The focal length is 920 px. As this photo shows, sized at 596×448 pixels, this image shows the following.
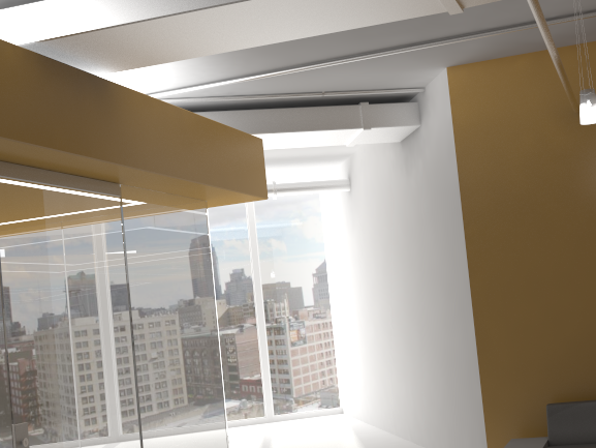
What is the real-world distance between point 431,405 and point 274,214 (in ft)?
23.1

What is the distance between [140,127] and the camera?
8097 mm

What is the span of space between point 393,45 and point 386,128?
2.23 m

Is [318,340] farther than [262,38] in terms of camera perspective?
Yes

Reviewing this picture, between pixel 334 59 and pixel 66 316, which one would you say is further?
pixel 334 59

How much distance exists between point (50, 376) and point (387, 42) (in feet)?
14.7

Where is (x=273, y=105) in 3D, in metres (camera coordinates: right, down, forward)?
(-0.29, -1.44, 11.26)

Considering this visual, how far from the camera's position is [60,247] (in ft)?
25.1

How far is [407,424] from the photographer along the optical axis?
12.9m

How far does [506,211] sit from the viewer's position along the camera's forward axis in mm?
9827

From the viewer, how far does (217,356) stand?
996 cm

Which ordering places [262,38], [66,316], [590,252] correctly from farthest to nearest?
[590,252]
[66,316]
[262,38]

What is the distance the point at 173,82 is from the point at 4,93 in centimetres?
354

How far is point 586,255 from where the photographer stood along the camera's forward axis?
374 inches

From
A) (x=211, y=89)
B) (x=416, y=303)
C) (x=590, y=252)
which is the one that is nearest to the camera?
(x=590, y=252)

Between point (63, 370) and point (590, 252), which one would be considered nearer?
point (63, 370)

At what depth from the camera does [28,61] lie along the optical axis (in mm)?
6743

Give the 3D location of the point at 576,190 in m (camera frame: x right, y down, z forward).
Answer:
(2.96, -0.35, 9.57)

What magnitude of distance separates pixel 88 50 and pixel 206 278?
3.49 metres

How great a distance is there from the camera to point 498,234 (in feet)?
32.3

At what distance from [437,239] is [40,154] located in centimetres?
538

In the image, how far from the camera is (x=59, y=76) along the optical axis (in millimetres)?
7072

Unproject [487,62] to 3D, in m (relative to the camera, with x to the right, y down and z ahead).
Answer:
(2.08, -1.77, 10.02)
